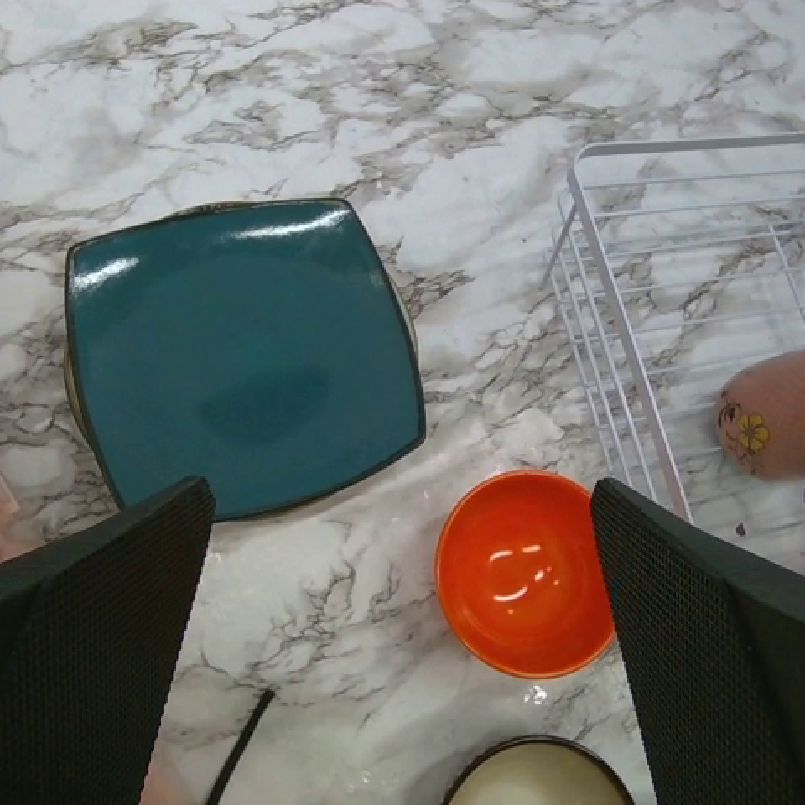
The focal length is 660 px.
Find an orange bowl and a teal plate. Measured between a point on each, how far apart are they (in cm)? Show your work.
Orange bowl: pixel (519, 577), depth ≈ 38.5 cm
Teal plate: pixel (240, 336), depth ≈ 38.6 cm
Offset in the image plane ≈ 21.6 cm
Depth offset = 38.6 - 38.5 = 0.1 cm
Total distance = √(offset in the image plane² + depth offset²) = √(21.6² + 0.1²) = 21.6 cm
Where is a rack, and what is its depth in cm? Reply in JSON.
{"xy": [713, 255], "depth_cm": 51.7}
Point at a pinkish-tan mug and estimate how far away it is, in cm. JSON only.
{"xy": [799, 415], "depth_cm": 37.1}
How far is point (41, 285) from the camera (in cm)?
40.2
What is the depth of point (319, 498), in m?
0.37
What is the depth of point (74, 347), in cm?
35.9
